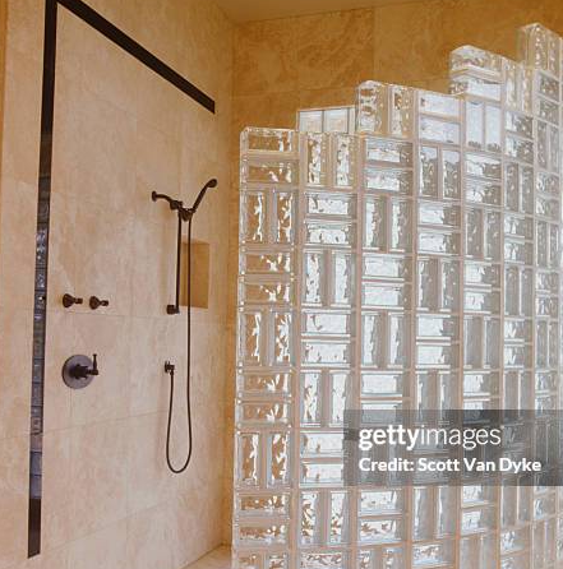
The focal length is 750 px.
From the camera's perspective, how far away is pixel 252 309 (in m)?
2.57

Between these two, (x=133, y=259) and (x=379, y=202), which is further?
(x=133, y=259)

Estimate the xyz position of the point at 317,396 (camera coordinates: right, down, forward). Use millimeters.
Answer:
(123, 386, 2584)

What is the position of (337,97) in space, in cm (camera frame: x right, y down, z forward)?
(32, -105, 429)

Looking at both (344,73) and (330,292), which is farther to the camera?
(344,73)

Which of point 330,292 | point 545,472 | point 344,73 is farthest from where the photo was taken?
point 344,73

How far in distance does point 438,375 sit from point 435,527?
55 cm

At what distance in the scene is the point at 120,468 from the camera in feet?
10.5

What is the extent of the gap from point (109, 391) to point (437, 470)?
1.37m

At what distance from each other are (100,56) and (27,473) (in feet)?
5.48

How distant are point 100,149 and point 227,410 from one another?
5.98 feet

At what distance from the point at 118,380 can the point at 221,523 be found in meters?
1.46

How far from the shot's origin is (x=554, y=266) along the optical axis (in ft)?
10.5

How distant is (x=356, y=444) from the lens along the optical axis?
2596 millimetres

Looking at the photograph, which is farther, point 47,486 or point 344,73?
point 344,73

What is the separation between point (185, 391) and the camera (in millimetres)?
3803

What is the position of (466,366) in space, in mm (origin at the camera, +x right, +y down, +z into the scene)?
(689, 307, 2790)

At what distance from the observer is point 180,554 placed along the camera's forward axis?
3.75 m

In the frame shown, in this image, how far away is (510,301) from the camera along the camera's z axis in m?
2.96

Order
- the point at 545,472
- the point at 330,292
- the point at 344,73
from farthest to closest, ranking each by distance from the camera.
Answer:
the point at 344,73 → the point at 545,472 → the point at 330,292

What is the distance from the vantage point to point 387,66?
4.23 m

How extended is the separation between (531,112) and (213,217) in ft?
5.89

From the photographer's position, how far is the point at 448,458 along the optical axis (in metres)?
2.73
